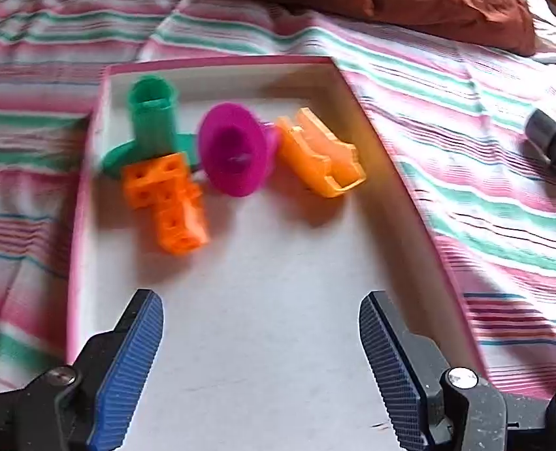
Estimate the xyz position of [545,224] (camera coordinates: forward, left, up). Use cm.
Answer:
(29.0, -23.0, -0.5)

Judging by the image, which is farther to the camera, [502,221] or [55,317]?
[502,221]

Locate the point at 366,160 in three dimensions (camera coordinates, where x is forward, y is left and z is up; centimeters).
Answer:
(27.5, -6.2, 4.5)

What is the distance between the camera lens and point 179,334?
197 mm

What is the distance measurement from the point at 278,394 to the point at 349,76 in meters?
0.28

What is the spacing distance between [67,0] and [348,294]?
480 millimetres

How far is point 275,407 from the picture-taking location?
181 mm

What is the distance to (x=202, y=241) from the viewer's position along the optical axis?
0.21m

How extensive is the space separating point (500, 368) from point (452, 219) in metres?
0.11

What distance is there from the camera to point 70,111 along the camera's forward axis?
0.942 ft

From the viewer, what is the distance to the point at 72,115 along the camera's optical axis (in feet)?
0.93

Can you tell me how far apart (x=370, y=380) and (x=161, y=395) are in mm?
105

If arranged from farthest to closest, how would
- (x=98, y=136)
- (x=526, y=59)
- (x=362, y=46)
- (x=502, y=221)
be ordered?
(x=526, y=59)
(x=362, y=46)
(x=502, y=221)
(x=98, y=136)

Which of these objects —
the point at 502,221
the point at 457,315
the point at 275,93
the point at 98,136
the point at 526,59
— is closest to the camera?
the point at 457,315

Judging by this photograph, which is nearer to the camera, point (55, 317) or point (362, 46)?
point (55, 317)

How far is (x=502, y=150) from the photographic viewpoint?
0.34m

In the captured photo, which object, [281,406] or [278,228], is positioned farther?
[278,228]

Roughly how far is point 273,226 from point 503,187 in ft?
0.67

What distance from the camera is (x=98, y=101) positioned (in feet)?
0.83

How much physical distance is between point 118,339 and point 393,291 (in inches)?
6.79

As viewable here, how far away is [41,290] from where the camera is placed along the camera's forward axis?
7.62 inches

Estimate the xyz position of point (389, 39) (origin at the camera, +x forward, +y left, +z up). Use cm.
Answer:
(42.3, -13.4, 21.6)

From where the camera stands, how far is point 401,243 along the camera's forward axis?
0.24m
